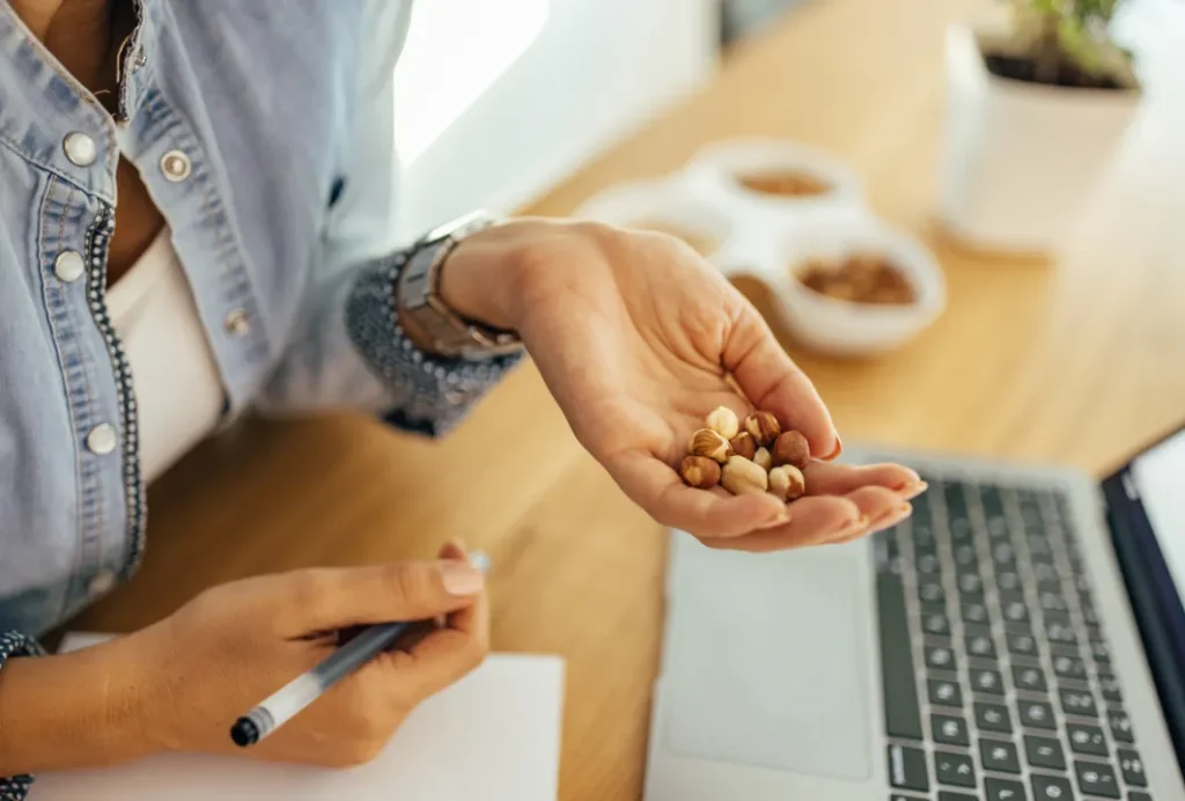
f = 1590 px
From the camera's viewpoint, the farther of the pen at (x=323, y=677) and the white plant pot is the white plant pot.
The estimated depth of the keyboard key at (x=898, y=661) from the camera is twenty-three inches.
Between the bowl of nuts at (x=777, y=177) and point (x=735, y=457), the one that comes first in depth is point (x=735, y=457).
Measured point to point, the keyboard key at (x=898, y=661) and the bowl of nuts at (x=777, y=177) are thirteen inches apart.
Of point (x=140, y=648) and point (x=765, y=127), the more remote from the camera is point (x=765, y=127).
The white plant pot at (x=1023, y=152) lies at a distance from the pen at (x=323, y=677) of about eighteen inches.
